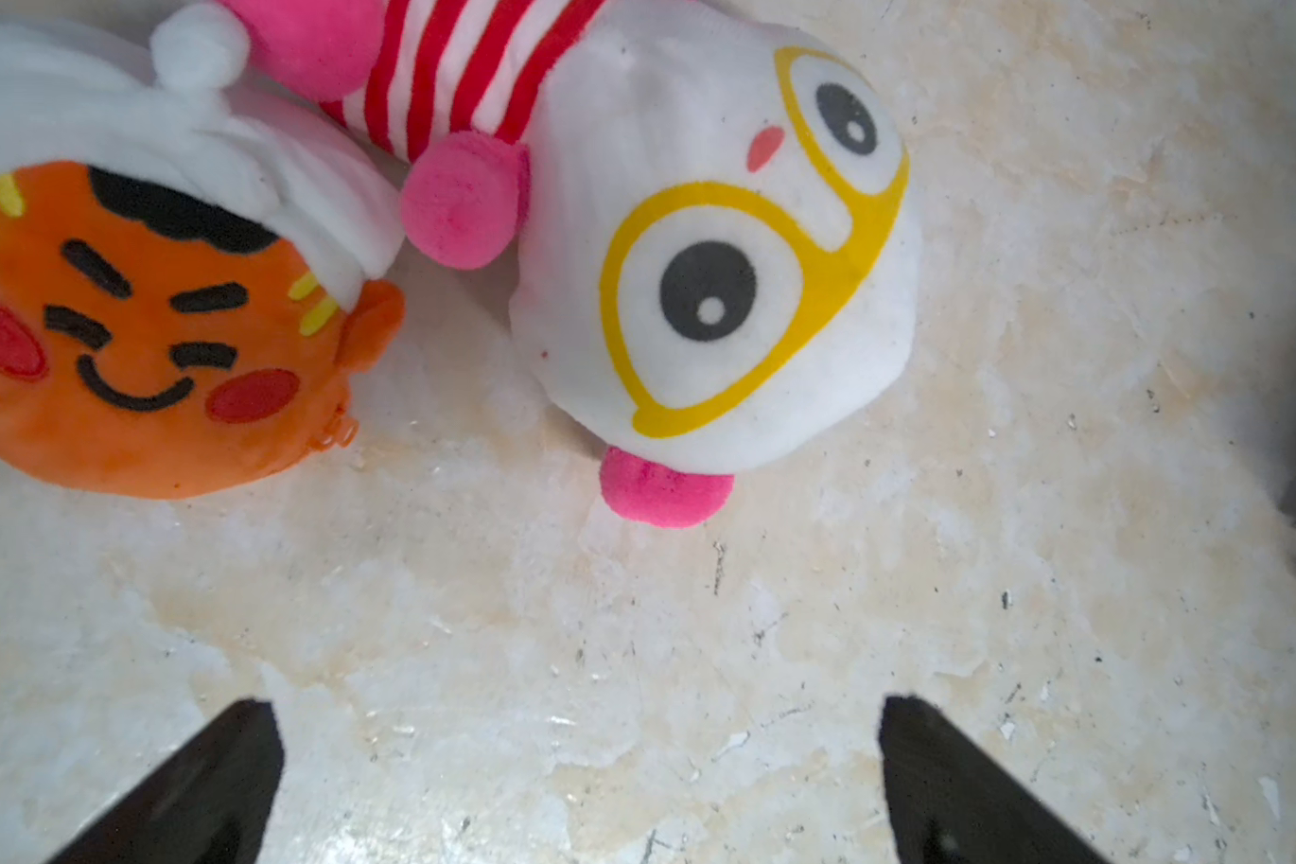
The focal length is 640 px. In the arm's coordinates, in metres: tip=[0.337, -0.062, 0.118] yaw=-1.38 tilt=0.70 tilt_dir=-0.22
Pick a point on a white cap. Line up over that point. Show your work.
White cap: at (53, 94)
Where the gripper would land: (483, 605)
Offset right in the image ≈ -0.092 m
Offset up in the image ≈ 0.102 m
Image right, in the arm's axes = (cos(yaw), sin(yaw)) = (cos(-1.38), sin(-1.38)) = (0.190, -0.982)
Image up, in the arm's axes = (-sin(yaw), cos(yaw)) = (0.982, 0.190)
Move = offset right × image right + offset up × image up = -0.092 × (0.190, -0.982) + 0.102 × (0.982, 0.190) = (0.083, 0.110) m
New position = tip + move = (0.337, -0.062) + (0.083, 0.110) = (0.420, 0.048) m
Length of the move = √(0.083² + 0.110²) = 0.138 m
Lined up already (within 0.02 m)? 0.138 ≥ 0.02, so no
